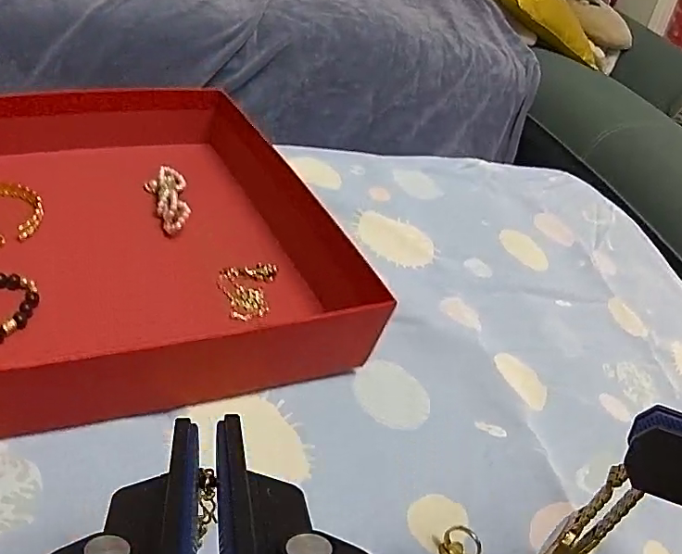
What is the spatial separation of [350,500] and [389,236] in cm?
22.9

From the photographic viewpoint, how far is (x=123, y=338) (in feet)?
0.908

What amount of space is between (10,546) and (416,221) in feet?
1.250

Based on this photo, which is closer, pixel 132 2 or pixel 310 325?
pixel 310 325

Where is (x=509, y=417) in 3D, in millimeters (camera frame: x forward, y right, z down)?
(334, 105, 83)

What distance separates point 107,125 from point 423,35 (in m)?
0.837

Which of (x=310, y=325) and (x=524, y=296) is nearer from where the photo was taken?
(x=310, y=325)

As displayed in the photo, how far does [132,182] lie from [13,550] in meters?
0.269

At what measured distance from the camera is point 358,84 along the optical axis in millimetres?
983

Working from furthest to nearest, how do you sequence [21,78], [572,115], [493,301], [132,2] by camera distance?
[572,115], [132,2], [21,78], [493,301]

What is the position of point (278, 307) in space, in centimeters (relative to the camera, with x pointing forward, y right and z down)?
(33.2, -3.6, 1.7)

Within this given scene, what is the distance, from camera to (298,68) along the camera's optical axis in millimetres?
910

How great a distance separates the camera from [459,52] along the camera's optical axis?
3.637 feet

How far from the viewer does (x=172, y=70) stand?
795mm

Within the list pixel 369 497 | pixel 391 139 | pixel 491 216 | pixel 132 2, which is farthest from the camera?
pixel 391 139

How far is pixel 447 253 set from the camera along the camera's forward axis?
0.452 metres

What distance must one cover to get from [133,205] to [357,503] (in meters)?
0.237

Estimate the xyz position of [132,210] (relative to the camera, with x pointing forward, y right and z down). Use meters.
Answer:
(0.356, -0.135, -0.044)

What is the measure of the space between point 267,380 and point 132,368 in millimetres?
77

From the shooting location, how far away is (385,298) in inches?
11.56

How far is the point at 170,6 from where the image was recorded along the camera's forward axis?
77.5cm

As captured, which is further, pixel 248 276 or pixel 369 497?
pixel 248 276

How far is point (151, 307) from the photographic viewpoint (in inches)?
11.80
